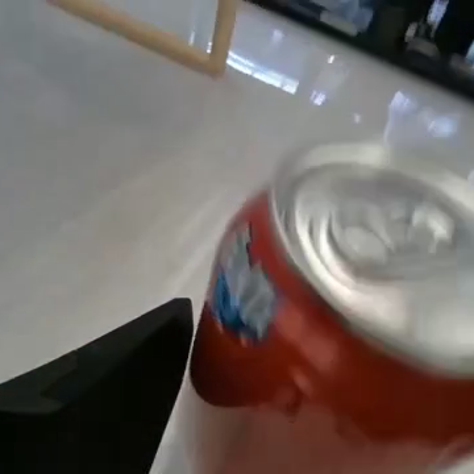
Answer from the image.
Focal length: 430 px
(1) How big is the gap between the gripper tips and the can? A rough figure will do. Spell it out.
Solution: four centimetres
